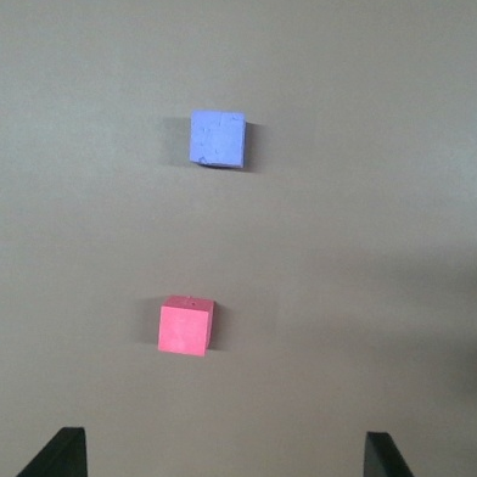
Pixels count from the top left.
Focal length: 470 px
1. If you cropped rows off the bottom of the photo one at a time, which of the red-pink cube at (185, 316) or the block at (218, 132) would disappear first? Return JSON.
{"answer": "the red-pink cube"}
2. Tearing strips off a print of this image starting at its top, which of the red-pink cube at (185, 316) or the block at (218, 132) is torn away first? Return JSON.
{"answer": "the block"}
